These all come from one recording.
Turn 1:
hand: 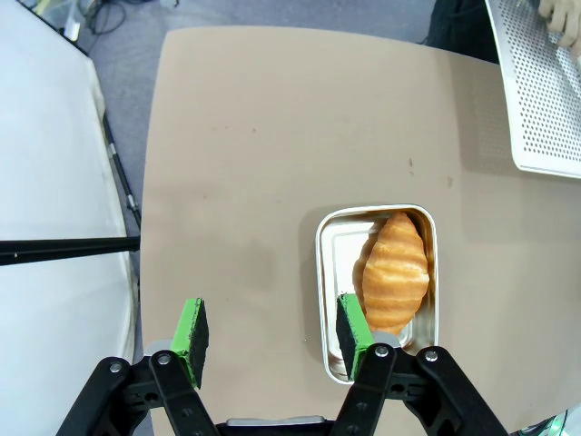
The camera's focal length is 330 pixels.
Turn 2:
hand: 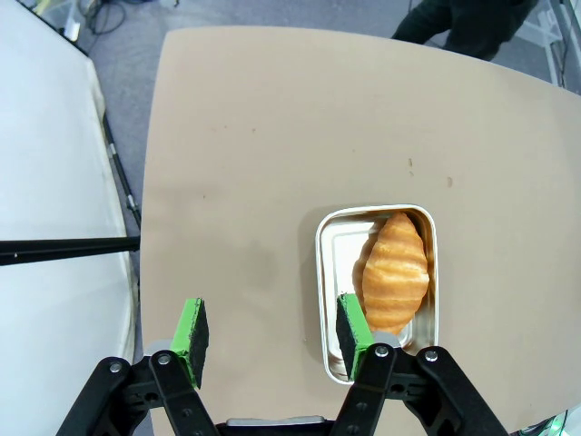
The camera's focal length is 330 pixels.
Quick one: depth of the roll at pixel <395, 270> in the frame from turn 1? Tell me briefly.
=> Roughly 306 mm from the viewpoint.
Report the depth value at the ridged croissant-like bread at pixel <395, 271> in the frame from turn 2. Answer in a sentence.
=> Its depth is about 309 mm.
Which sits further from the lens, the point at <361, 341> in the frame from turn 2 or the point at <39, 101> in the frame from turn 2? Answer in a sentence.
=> The point at <39, 101> in the frame from turn 2 is further.
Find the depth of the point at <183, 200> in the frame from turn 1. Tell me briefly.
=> 369 mm or so.
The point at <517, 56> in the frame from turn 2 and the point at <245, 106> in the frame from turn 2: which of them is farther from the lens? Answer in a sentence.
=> That would be the point at <517, 56> in the frame from turn 2.
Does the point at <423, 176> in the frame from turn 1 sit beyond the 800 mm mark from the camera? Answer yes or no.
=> No
